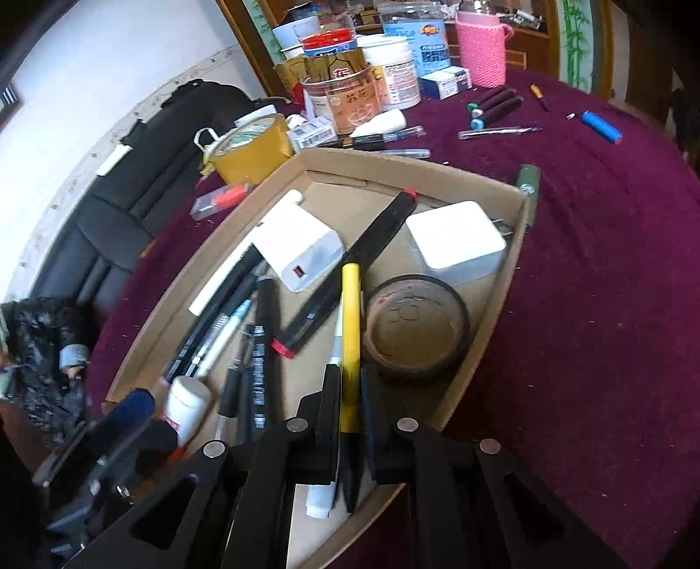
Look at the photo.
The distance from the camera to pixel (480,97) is 26.5 centimetres.
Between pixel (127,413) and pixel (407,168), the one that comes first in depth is pixel (127,413).
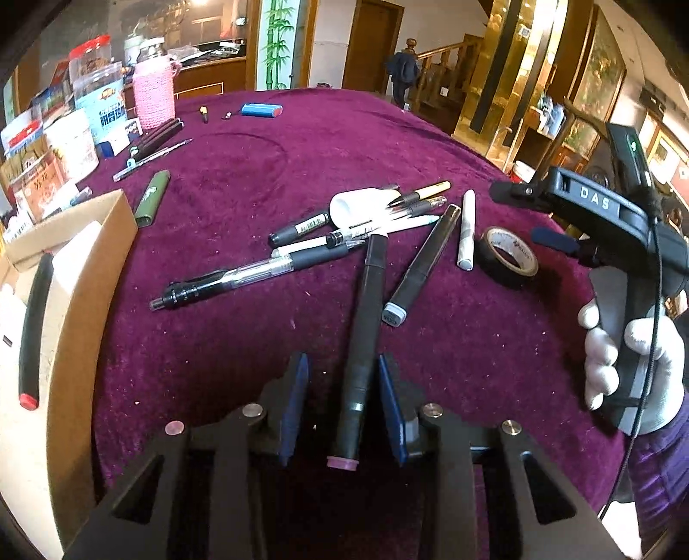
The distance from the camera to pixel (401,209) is 19.7 centimetres.
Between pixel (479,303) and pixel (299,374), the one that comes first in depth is pixel (299,374).
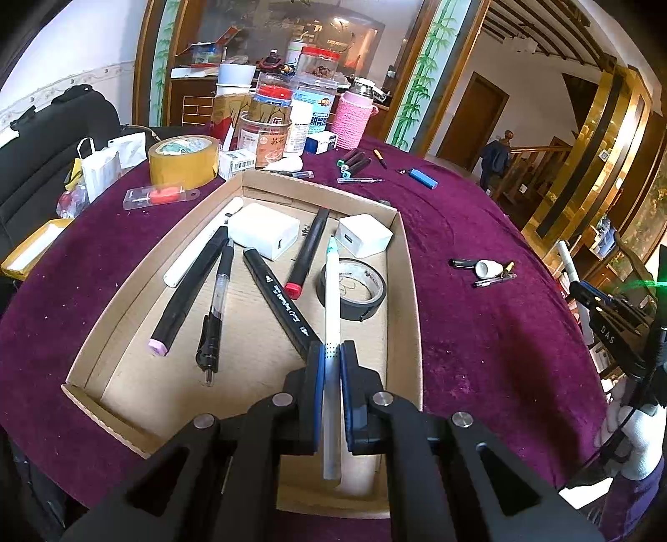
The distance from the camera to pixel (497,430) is 17.3 centimetres.
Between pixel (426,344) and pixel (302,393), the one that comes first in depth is pixel (302,393).
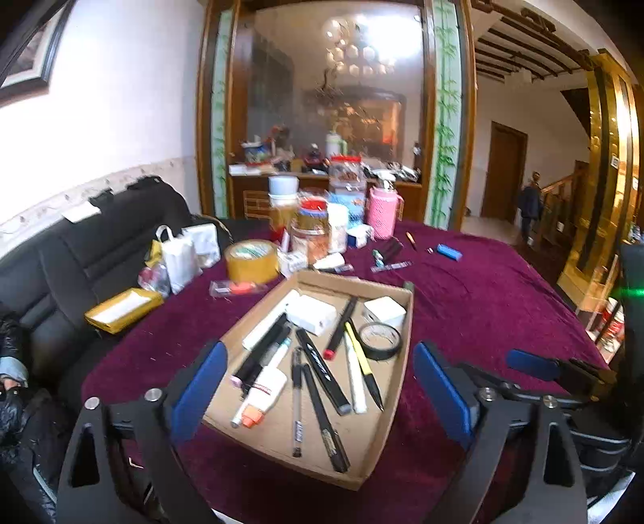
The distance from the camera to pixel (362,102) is 125.1 centimetres.
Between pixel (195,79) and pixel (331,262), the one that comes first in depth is pixel (331,262).
